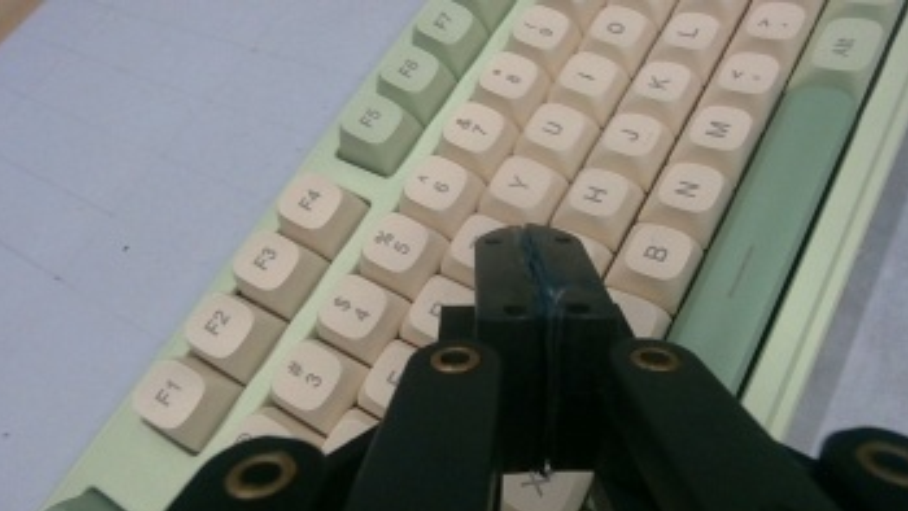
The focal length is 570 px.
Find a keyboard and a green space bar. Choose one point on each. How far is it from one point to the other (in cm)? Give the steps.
Keyboard: at (673, 128), depth: about 14.3 cm
Green space bar: at (719, 325), depth: about 11.9 cm
Difference across the image: about 5.0 cm
Depth difference = 14.3 - 11.9 = 2.4 cm
Straight-line distance = sqrt(difference across the image^2 + depth difference^2) = sqrt(5.0^2 + 2.4^2) = 5.5 cm
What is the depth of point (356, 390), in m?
0.13
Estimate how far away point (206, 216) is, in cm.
20.4
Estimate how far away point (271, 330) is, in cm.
13.7
